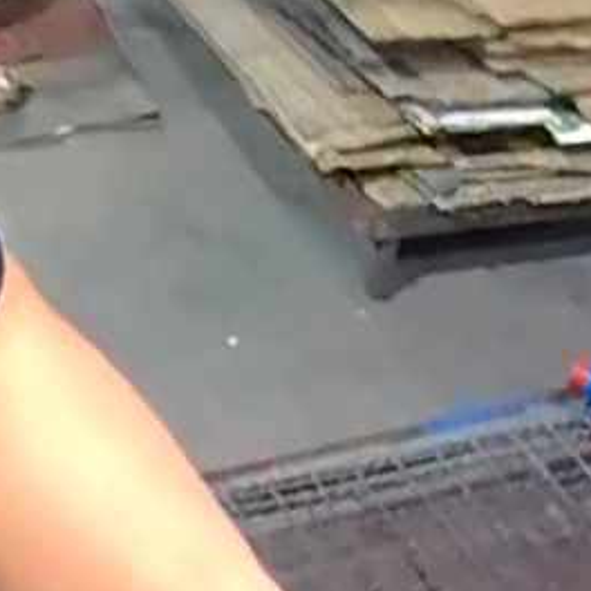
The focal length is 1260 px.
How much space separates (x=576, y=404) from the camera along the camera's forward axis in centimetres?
105.2

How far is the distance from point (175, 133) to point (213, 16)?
171mm

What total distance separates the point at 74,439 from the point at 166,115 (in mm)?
1478

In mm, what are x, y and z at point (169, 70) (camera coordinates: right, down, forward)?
(-194, -345, 1952)

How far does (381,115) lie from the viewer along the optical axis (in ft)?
4.559

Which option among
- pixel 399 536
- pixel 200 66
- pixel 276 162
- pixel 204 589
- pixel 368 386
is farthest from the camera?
pixel 200 66

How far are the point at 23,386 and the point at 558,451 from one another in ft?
2.267

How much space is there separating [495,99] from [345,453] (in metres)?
0.522

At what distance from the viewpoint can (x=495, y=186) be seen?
4.541 ft

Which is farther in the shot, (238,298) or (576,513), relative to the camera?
(238,298)

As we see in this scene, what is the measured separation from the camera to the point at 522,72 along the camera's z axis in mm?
1371

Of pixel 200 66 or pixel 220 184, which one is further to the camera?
pixel 200 66

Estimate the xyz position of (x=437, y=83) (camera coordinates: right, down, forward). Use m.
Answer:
(0.151, -0.224, 1.344)

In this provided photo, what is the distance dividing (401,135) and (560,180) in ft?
0.595

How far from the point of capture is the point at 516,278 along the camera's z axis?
1.371m

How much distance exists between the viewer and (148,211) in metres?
1.546

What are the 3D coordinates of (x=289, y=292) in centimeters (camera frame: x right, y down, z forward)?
(-0.6, -0.4, 140.8)

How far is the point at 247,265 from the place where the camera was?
56.86 inches

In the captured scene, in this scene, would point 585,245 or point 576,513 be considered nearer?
point 576,513

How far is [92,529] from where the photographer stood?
0.369m

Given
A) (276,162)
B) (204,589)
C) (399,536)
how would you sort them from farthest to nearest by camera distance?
1. (276,162)
2. (399,536)
3. (204,589)

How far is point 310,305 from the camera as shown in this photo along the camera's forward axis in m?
1.397

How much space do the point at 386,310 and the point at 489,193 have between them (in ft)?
0.562
